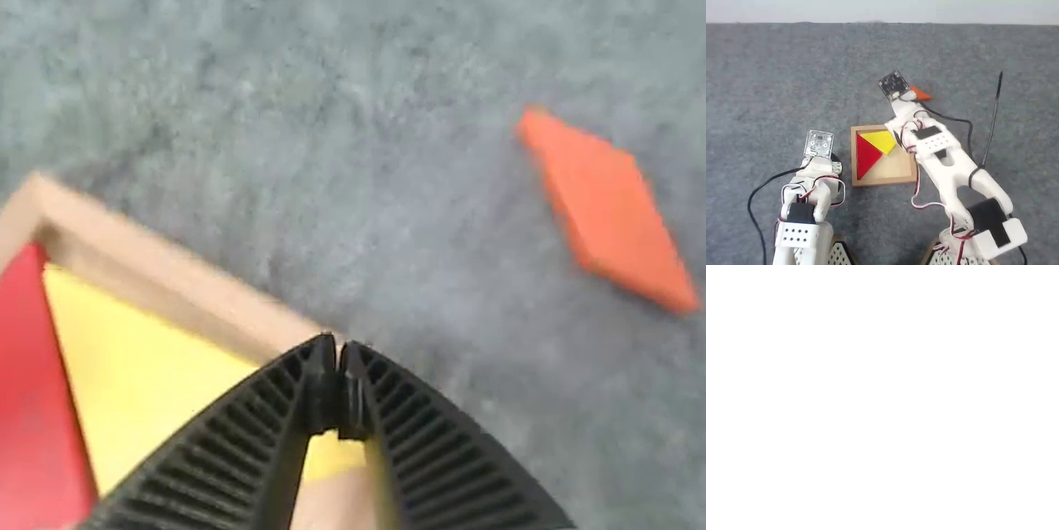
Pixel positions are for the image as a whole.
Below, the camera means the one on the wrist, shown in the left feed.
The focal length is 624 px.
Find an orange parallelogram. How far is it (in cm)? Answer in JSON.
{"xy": [607, 210], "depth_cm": 18.1}
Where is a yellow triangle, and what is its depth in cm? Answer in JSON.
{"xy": [166, 397], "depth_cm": 15.2}
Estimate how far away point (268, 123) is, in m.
0.183
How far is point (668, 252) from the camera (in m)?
0.180
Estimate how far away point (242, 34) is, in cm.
18.8
